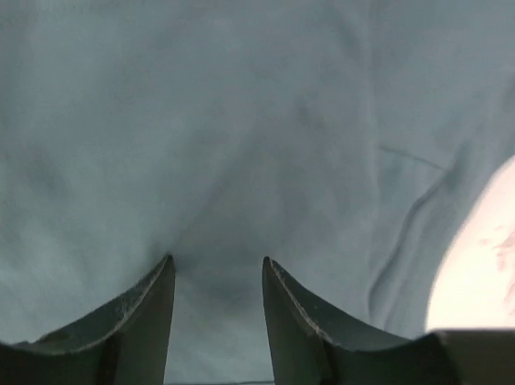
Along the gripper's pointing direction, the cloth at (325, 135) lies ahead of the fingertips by 1.7 inches.
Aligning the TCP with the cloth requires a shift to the right.
